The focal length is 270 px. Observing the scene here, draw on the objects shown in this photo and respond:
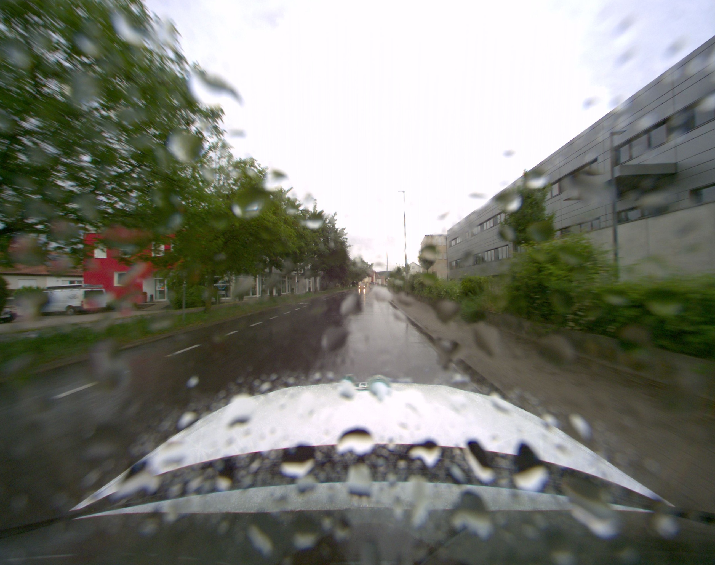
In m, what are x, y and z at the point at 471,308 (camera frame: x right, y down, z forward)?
(3.64, 0.91, 8.91)

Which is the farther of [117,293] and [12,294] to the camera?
[117,293]

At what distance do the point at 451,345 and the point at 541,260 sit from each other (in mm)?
2554

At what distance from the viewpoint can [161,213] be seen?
8.07 meters

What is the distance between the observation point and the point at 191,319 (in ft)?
32.4

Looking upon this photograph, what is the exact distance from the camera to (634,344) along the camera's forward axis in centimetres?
377

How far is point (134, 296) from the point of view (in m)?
25.9

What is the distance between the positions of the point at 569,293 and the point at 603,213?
59.9 ft

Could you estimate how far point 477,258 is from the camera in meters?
40.1

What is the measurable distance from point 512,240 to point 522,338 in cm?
614

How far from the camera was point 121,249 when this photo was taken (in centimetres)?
791

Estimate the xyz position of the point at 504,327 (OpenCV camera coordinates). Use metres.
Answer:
(3.89, 1.27, 7.33)

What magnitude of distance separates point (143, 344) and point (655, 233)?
1954cm

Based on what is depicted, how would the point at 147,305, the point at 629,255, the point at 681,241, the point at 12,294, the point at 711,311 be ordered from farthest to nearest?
1. the point at 147,305
2. the point at 629,255
3. the point at 681,241
4. the point at 12,294
5. the point at 711,311

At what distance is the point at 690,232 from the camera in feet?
34.4

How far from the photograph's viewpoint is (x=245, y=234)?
41.0 ft

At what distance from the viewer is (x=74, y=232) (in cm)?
667

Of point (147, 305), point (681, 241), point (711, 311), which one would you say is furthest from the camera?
point (147, 305)

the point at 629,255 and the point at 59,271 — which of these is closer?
the point at 59,271

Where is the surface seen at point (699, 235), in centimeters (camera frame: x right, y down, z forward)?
(1284, -171, 1019)

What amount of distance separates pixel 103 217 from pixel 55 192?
178 cm

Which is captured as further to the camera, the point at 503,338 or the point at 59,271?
the point at 59,271

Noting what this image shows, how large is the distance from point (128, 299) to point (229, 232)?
76.4 ft
